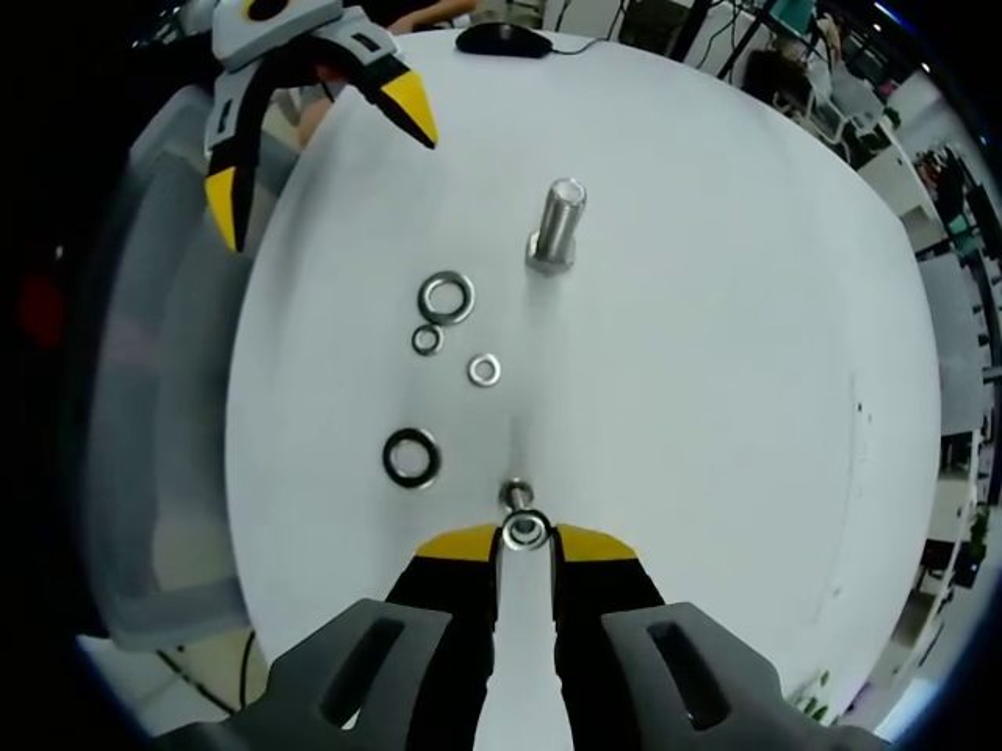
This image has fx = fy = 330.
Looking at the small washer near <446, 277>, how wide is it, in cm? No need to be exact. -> 3 centimeters
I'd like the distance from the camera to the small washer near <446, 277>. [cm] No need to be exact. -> 20 centimeters
